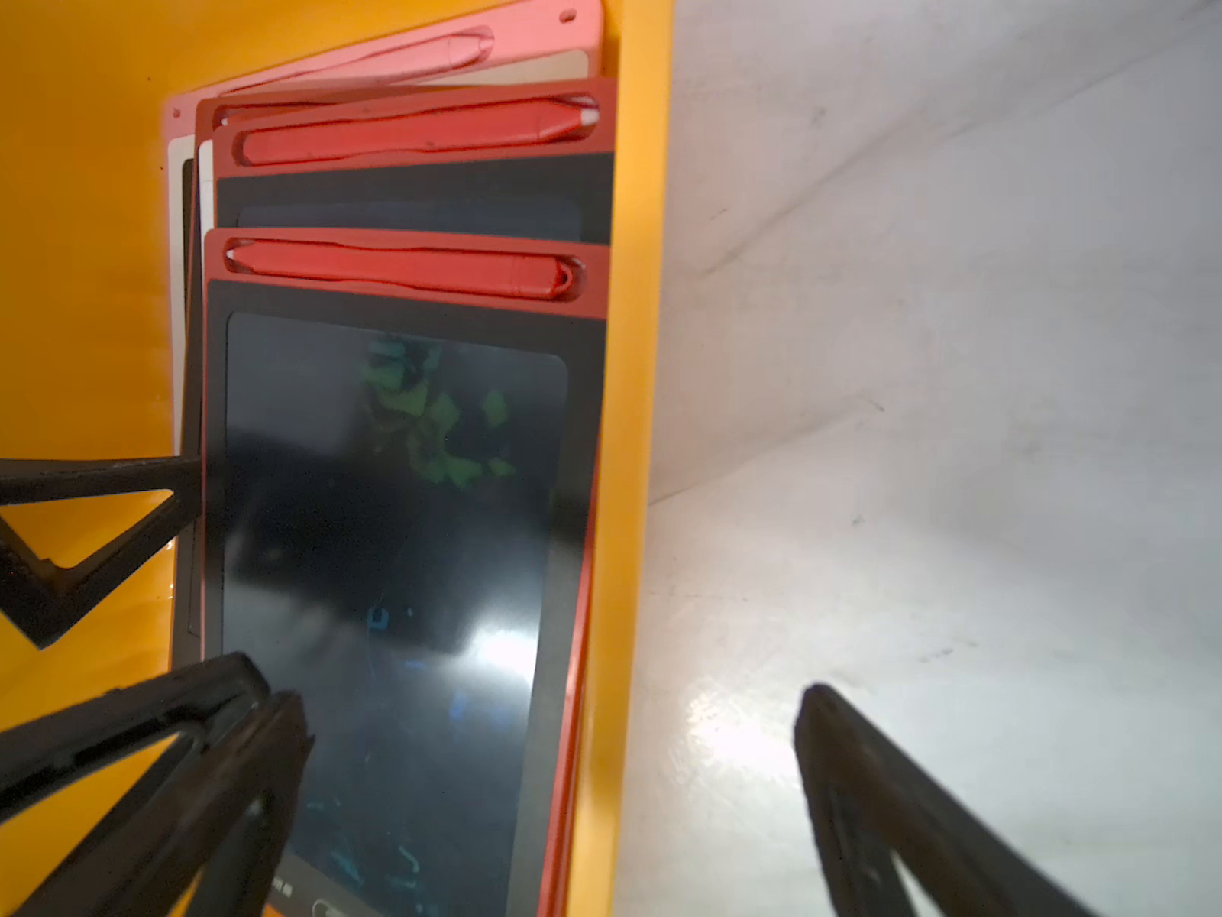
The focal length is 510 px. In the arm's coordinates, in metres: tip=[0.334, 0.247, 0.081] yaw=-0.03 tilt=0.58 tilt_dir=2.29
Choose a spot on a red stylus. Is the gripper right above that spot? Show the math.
Red stylus: at (527, 122)
Going straight down, the gripper lands at: (590, 674)
Gap right in the image ≈ -0.017 m
Gap up in the image ≈ 0.118 m
Image right, in the arm's axes = (cos(yaw), sin(yaw)) = (cos(-0.03), sin(-0.03)) = (1.000, -0.030)
Image up, in the arm's axes = (-sin(yaw), cos(yaw)) = (0.030, 1.000)
Move = gap right × image right + gap up × image up = -0.017 × (1.000, -0.030) + 0.118 × (0.030, 1.000) = (-0.013, 0.119) m
Goal = tip + move = (0.334, 0.247) + (-0.013, 0.119) = (0.321, 0.366) m
Distance to move = √((-0.013)² + 0.119²) = 0.120 m
Lined up (within 0.02 m)? 0.120 ≥ 0.02, so no
